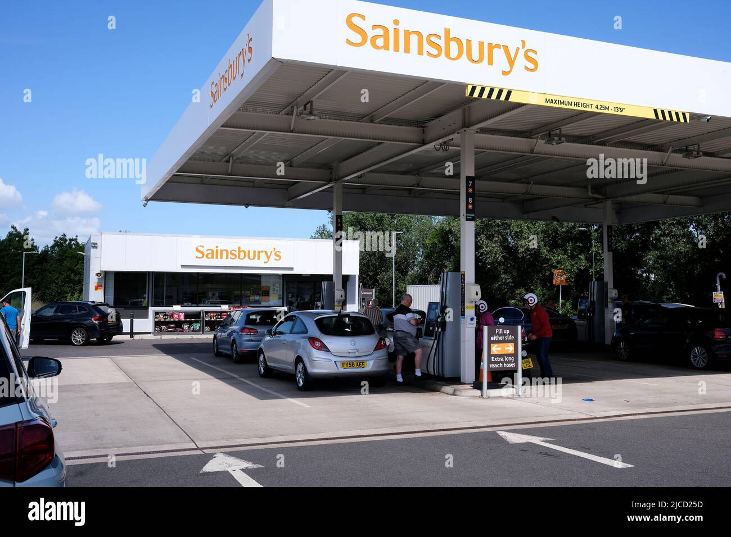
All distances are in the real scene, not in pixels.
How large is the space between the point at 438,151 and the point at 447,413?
27.1 feet

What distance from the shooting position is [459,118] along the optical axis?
13.8 metres

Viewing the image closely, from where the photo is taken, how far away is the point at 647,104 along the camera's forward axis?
12.5 m

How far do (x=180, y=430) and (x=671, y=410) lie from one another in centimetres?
751

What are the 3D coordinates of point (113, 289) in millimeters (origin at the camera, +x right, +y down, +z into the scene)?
(-11741, 958, 31922)

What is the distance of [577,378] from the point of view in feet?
49.8

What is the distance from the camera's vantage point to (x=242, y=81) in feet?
36.2

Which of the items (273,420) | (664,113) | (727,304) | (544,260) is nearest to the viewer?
(273,420)

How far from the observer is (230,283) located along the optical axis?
3366cm

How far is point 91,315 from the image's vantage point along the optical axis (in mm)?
25266

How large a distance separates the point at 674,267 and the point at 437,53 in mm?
26307

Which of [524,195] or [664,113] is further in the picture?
[524,195]

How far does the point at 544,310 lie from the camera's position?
14.0 metres

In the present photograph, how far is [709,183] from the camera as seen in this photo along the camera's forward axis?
824 inches

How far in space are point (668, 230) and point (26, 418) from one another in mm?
35217

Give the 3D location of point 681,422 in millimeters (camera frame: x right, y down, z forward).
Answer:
(4554, 2223, 9852)

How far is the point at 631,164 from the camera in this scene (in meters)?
17.2

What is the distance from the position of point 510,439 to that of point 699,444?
88.4 inches

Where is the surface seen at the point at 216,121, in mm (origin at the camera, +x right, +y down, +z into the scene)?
(-2794, -2762, 12852)

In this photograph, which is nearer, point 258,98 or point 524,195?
point 258,98

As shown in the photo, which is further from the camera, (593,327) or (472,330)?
(593,327)

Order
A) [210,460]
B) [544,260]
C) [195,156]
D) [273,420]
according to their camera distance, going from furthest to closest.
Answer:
[544,260] > [195,156] > [273,420] > [210,460]
